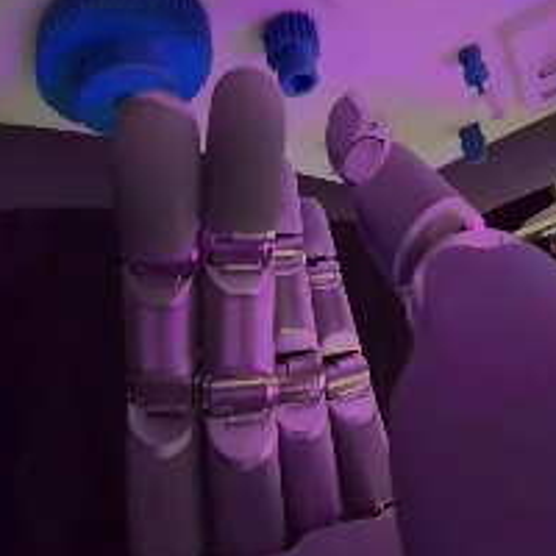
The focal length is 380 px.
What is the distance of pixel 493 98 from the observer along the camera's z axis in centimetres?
20.7

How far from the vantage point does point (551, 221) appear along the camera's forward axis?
4.186ft

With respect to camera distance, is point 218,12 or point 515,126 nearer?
point 218,12

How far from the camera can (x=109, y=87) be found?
4.54 inches

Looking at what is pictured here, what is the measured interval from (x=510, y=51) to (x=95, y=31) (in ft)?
0.64

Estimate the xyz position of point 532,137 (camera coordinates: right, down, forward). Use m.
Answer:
(0.253, -0.122, 0.313)

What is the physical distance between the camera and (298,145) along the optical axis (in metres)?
0.23

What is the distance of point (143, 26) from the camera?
109 mm

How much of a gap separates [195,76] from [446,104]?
0.17 meters

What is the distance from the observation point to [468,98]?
217 millimetres

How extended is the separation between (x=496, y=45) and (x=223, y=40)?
0.14 m

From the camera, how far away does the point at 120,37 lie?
0.11m

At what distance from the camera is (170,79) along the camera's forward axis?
0.403 ft

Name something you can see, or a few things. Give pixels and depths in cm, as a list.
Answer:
- big blue gear (123, 45): 11.0 cm

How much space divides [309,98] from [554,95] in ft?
0.61

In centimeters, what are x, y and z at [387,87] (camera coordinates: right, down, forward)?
(5.7, -8.7, 19.4)
